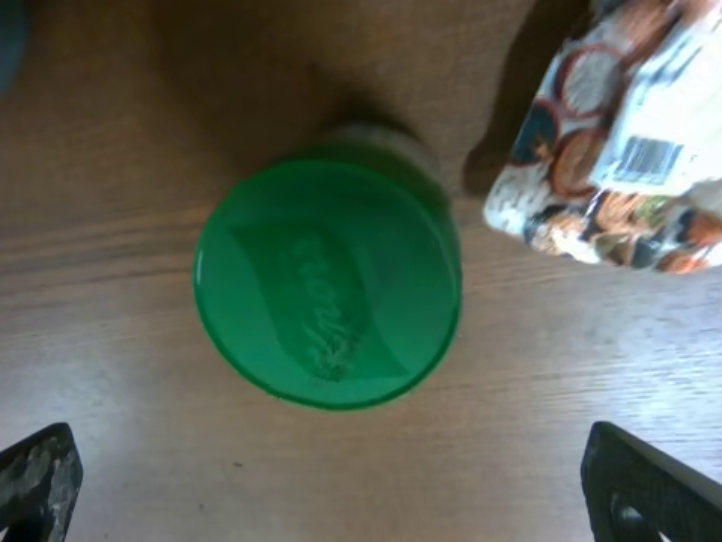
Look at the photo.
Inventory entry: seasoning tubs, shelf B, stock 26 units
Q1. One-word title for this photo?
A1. Tabletop

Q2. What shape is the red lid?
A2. The lid is green, and round.

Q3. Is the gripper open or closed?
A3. The gripper is open.

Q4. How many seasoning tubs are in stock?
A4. 26 units

Q5. Estimate depth: the point at (585, 118).
A5. 15.2 centimetres

